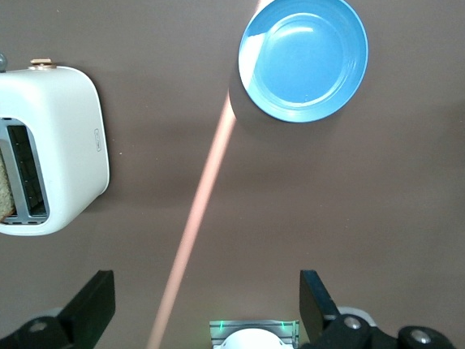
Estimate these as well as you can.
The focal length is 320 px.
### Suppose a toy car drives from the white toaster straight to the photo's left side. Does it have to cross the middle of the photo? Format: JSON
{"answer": "no"}

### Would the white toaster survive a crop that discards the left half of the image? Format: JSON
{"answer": "no"}

